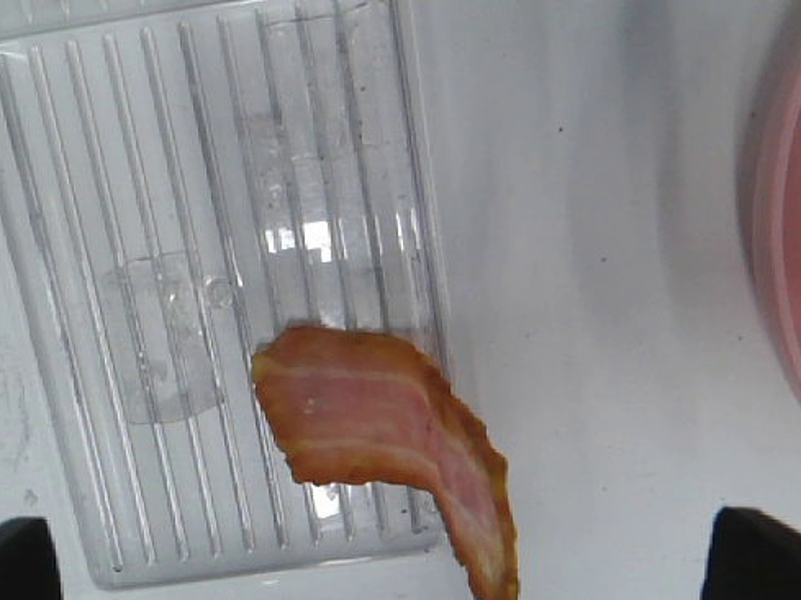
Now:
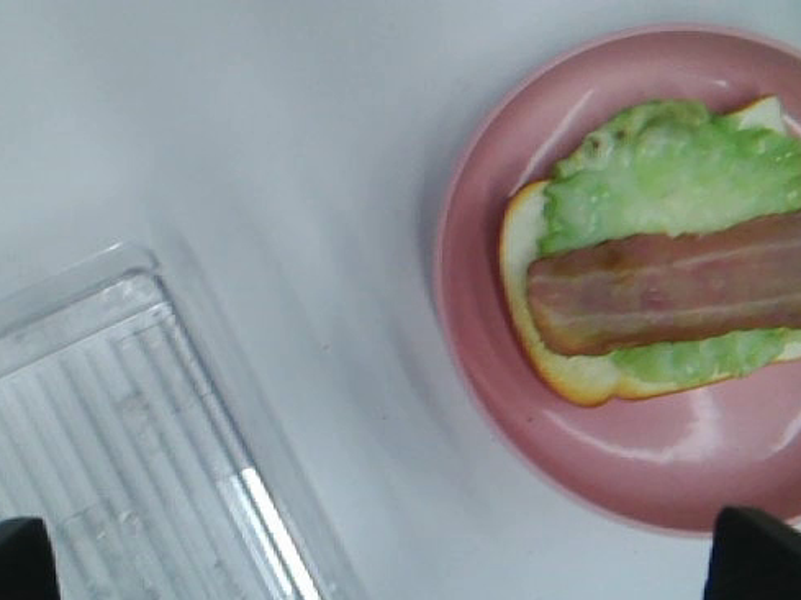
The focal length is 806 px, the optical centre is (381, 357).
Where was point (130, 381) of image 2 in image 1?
[270, 91]
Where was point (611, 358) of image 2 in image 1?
out of view
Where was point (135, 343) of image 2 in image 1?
[292, 34]
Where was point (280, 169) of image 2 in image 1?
out of view
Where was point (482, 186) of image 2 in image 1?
out of view
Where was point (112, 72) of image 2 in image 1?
out of view
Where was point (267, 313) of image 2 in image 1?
[493, 55]
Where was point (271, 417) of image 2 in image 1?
[447, 210]
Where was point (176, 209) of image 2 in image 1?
out of view
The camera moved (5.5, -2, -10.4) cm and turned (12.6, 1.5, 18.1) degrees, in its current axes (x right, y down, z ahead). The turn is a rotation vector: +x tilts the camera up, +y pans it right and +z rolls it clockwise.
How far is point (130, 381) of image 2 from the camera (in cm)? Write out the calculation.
Same point in image 1: (270, 91)
Lens distortion: small
Corrected for the turn = (270, 91) rotated by (-12.6, -1.5, -18.1) degrees = (206, 322)
Parallax in x = 206 − 130 = 76 px
Pixels from centre = 206 − 381 = -175 px
Depth = (focal length × move right − pixels from centre × move ahead) / parallax = (806 × 5.5 − (-175) × (-10.4)) / 76 = (4433 − 1820) / 76 = 2613 / 76 = 34.4 cm
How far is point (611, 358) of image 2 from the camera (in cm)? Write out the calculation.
Same point in image 1: out of view, so can't triangulate
Depth ≈ 32.6 cm
